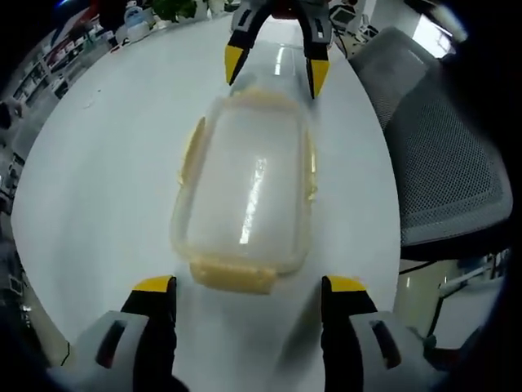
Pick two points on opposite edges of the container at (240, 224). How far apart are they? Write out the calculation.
Actual span ≈ 12.3 cm
Edges: (179, 180), (312, 199)
Span in the image = √((312 - 179)² + (199 - 180)²) = 134 px
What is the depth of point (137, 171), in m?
0.154
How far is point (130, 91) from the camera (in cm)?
21.2
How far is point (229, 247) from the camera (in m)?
0.132
